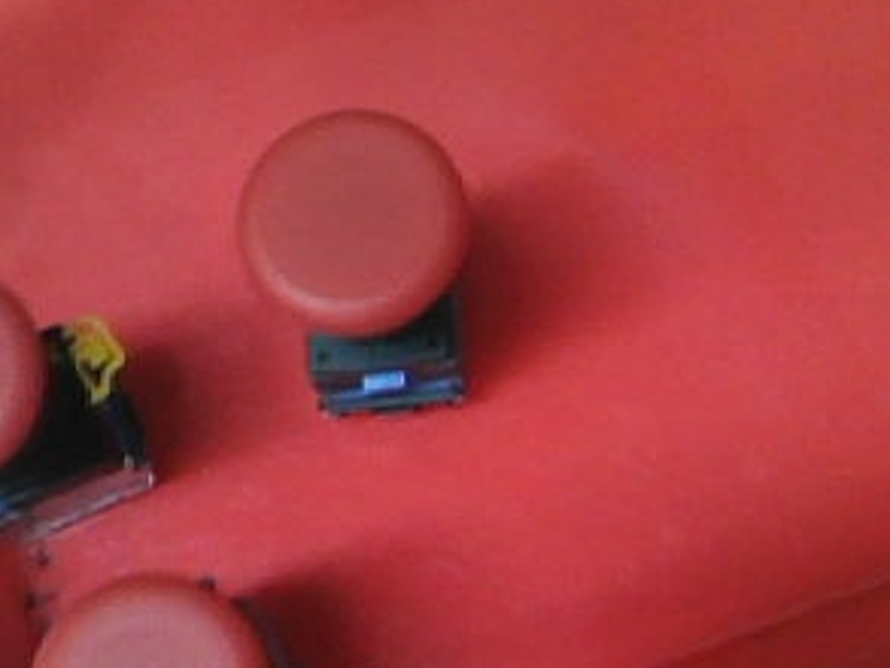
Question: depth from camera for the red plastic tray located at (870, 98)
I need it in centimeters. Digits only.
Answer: 31.9

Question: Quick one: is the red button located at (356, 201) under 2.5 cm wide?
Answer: no

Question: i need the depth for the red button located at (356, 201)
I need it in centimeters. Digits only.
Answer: 24.6

